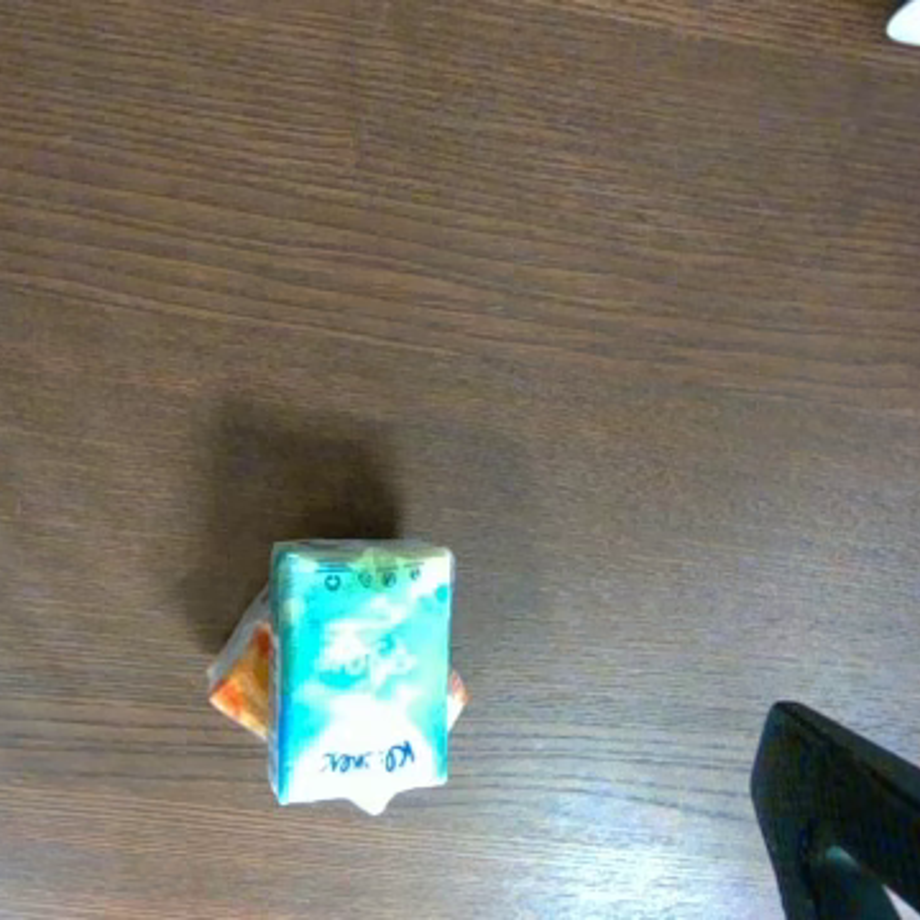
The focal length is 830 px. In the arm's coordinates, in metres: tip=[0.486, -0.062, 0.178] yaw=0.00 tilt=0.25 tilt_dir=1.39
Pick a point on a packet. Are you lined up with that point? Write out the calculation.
Packet: pixel (356, 670)
Going straight down, the gripper lands at: (323, 448)
Error right in the picture ≈ 0.009 m
Error up in the picture ≈ -0.056 m
Picture right, in the arm's axes = (cos(yaw), sin(yaw)) = (cos(0.00), sin(0.00)) = (1.000, 0.000)
Picture up, in the arm's axes = (-sin(yaw), cos(yaw)) = (0.000, 1.000)
Move = error right × picture right + error up × picture up = 0.009 × (1.000, 0.000) + (-0.056) × (0.000, 1.000) = (0.009, -0.056) m
New position = tip + move = (0.486, -0.062) + (0.009, -0.056) = (0.495, -0.118) m
Distance to move = √(0.009² + (-0.056)²) = 0.057 m
Lined up (within 0.02 m)? 0.057 ≥ 0.02, so no
